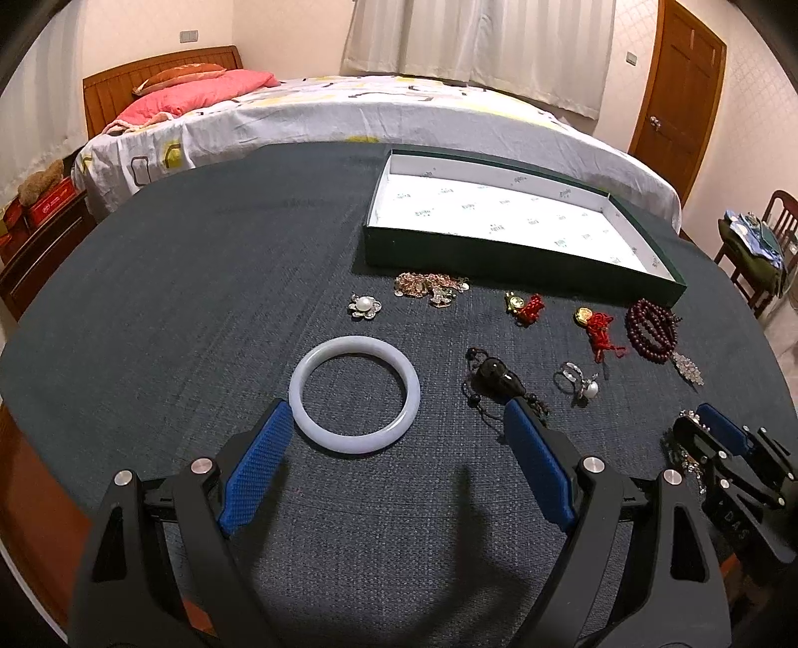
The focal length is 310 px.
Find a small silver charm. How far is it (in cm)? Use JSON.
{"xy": [364, 307], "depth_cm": 19.9}
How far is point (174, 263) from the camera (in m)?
0.227
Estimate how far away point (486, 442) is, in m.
0.146
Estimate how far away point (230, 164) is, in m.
0.396
